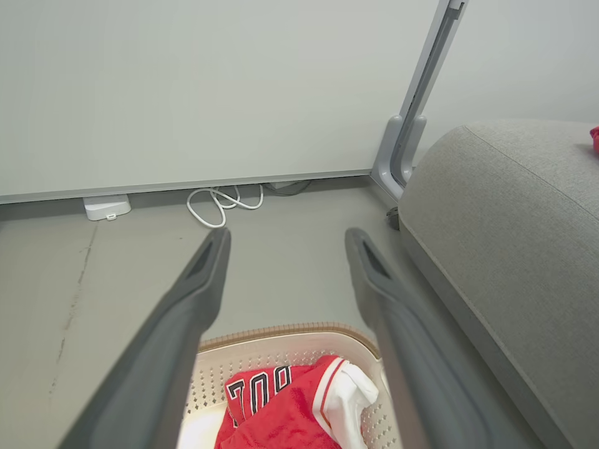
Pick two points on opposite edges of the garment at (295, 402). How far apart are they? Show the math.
True size ≈ 19.2 cm
Edges: (228, 402), (374, 402)
Size in pixels = 374 - 228 = 146 px
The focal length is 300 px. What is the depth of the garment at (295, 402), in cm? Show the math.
Depth = focal length × true size / size in pixels = 300 × 19.2 / 146 = 39.5 cm
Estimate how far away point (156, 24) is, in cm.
50.8
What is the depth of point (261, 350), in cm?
39.2
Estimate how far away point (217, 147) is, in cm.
69.3
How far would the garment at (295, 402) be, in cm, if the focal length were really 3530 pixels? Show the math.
Depth = focal length × true size / size in pixels = 3530 × 19.2 / 146 = 464.2 cm
